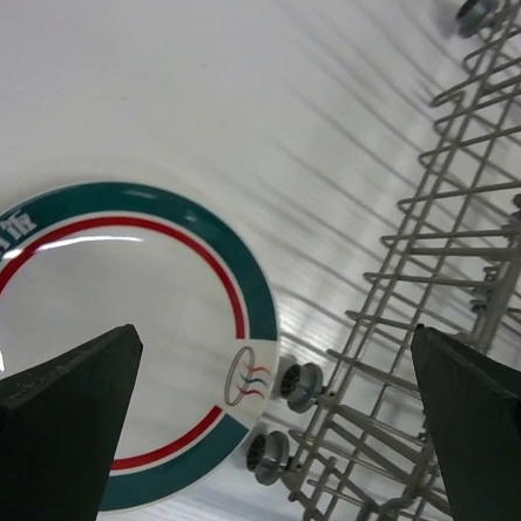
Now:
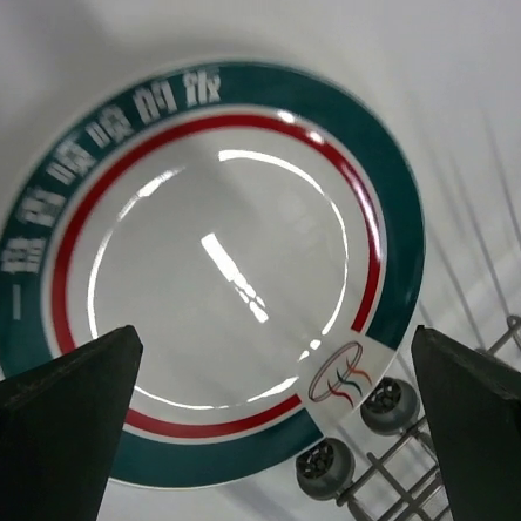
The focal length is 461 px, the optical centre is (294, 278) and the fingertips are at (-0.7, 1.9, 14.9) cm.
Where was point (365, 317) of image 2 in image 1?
[243, 325]
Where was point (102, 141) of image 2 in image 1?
out of view
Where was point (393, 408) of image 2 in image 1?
[297, 387]
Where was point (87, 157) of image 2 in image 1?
out of view
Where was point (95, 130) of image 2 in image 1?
out of view
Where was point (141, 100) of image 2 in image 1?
[9, 226]
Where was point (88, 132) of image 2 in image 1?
out of view
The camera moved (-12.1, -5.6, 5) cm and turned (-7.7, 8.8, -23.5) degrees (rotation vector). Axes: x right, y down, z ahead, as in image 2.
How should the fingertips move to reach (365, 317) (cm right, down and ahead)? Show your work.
Match in image 1: (243, 325)
Lens distortion: small
Corrected for the turn = (243, 325) rotated by (7.7, -8.8, 23.5) degrees = (169, 225)
Disparity in x = 169 - 365 = -196 px
Pixels from centre = 169 - 294 = -125 px
Depth = (focal length * move right - pixels from centre * move ahead) / disparity = (461 * (-12.1) - (-125) * 5) / (-196) = (-5578.1 - (-625)) / (-196) = -4953.1 / (-196) = 25.3 cm
Right of the camera = (x - centre x) * depth / focal length = (365 - 294) * 25.3 / 461 = 3.9 cm
Down from the camera = (y - centre y) * depth / focal length = (317 - 278) * 25.3 / 461 = 2.1 cm
Offset = (right, down, depth) - fingertips = (3.9, 2.1, 25.3) - (-0.7, 1.9, 14.9) = (4.6, 0.2, 10.4) cm
Would the fingertips close on that exact spot? no
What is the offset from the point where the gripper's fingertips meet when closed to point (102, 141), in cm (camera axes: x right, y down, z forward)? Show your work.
Match in image 1: out of view, so can't triangulate
Estimated depth ~ 15.8 cm
Right of the camera = (x - centre x) * depth / focal length = (102 - 294) * 15.8 / 461 = -6.6 cm
Down from the camera = (y - centre y) * depth / focal length = (141 - 278) * 15.8 / 461 = -4.7 cm
Offset = (right, down, depth) - fingertips = (-6.6, -4.7, 15.8) - (-0.7, 1.9, 14.9) = (-5.9, -6.6, 0.9) cm
Would the fingertips close on that exact spot? no
